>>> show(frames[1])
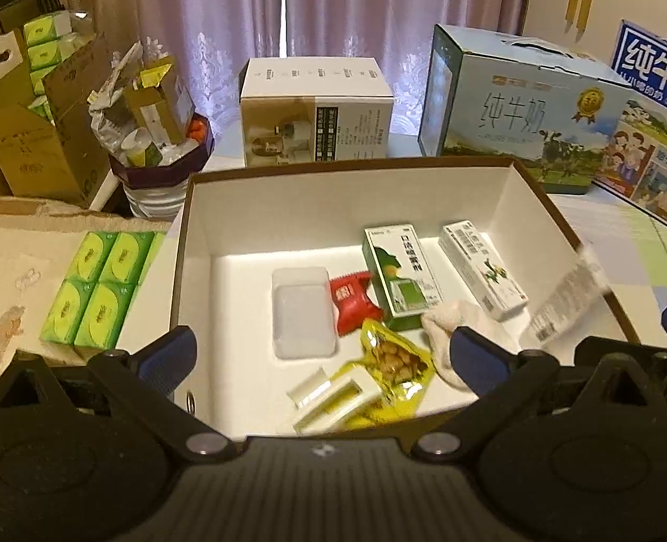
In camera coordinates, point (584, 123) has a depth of 44.0 cm.
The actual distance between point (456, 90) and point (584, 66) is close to 21.1 cm.
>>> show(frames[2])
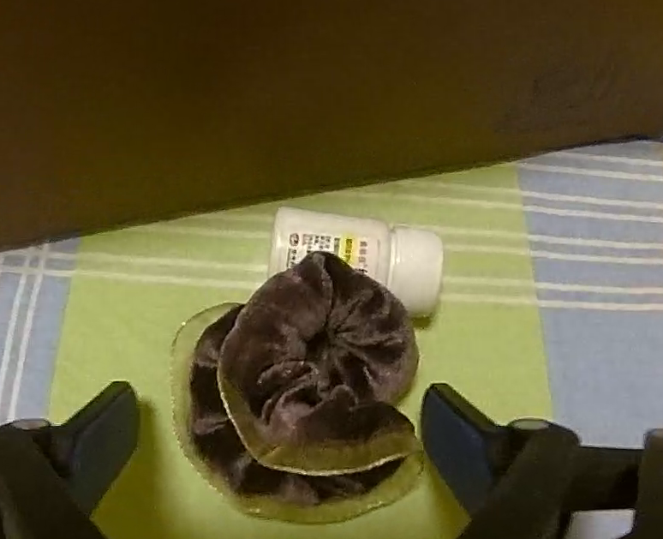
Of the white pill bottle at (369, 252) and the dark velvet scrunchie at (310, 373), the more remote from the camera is the white pill bottle.
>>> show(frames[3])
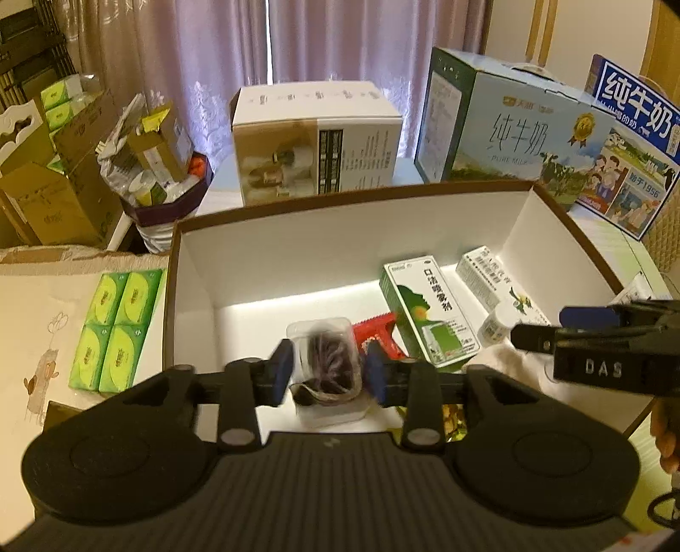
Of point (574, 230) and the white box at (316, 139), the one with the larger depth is the white box at (316, 139).
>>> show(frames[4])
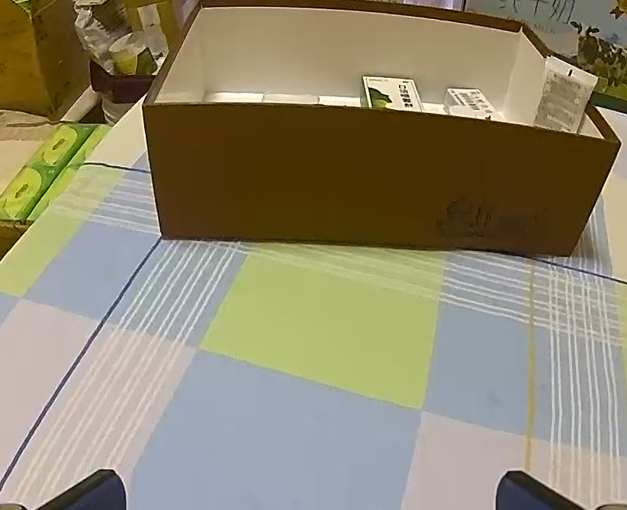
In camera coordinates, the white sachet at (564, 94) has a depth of 42.7 cm.
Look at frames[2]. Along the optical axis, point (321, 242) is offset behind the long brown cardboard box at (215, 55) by 3.2 cm.
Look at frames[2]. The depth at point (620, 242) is 21.3 cm.
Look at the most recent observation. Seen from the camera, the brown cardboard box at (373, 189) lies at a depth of 40.9 cm.
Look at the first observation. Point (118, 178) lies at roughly 97.3 cm from the camera.
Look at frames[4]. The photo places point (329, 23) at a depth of 56.0 cm.
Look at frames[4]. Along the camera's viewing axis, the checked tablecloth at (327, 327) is 38.3 cm out.
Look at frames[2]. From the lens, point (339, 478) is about 15.6 cm away.
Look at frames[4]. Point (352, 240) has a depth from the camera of 44.3 cm.
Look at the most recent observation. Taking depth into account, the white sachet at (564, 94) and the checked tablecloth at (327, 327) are 27.3 cm apart.
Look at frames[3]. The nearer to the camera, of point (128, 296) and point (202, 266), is point (202, 266).
